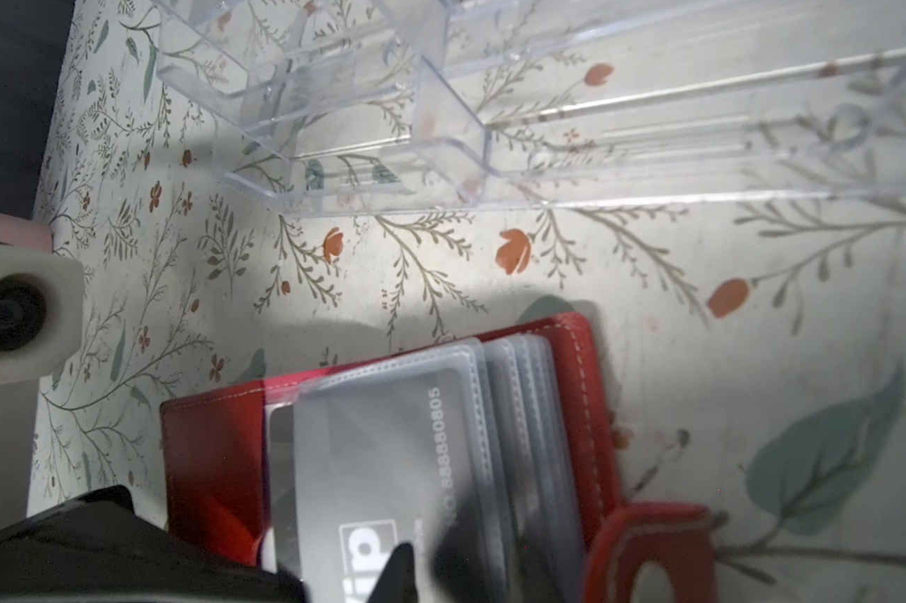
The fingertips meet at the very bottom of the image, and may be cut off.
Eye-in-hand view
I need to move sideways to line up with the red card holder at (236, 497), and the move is 6.8 cm to the left.
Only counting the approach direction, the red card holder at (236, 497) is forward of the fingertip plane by 3.5 cm.
